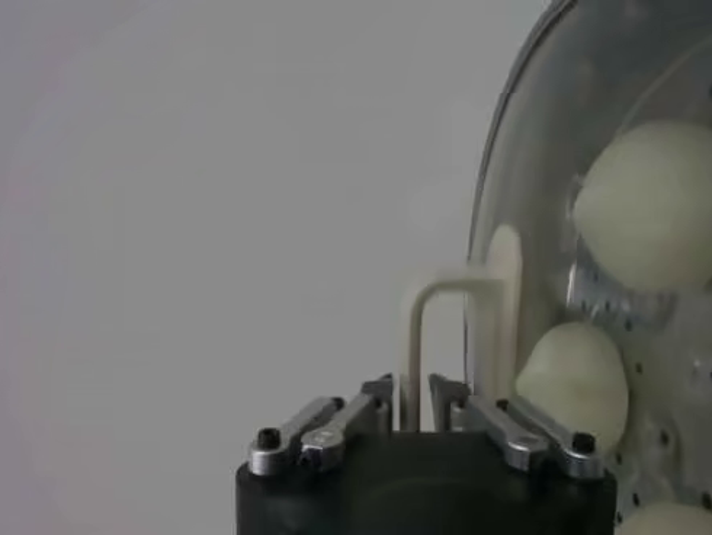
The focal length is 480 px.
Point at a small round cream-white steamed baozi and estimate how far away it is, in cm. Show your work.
Location: (657, 205)
Edges: (639, 289), (681, 121)
Size in the image = √((681 − 639)² + (289 − 121)²) = 173 px
True size ≈ 6.9 cm
Depth = focal length × true size / size in the image = 480 × 6.9 / 173 = 19.1 cm
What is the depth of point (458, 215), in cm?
49.8
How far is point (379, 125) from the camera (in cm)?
48.3
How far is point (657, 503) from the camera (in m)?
0.221
